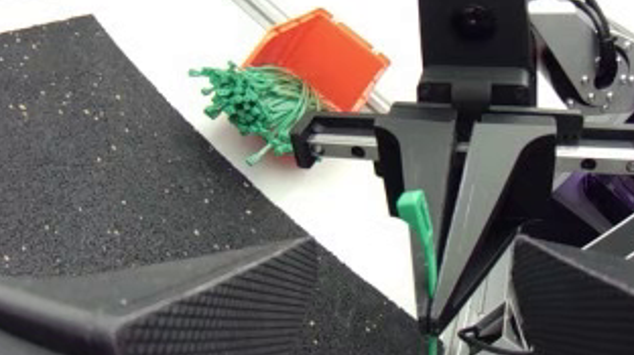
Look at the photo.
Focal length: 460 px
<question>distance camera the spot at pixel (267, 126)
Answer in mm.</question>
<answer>469</answer>
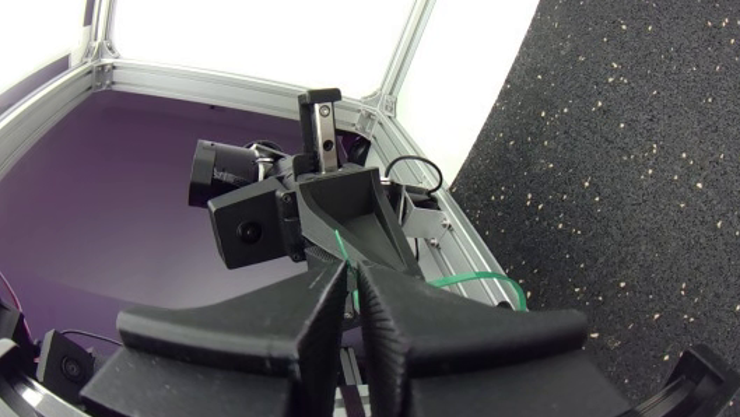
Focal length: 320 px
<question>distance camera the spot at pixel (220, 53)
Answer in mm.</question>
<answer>614</answer>
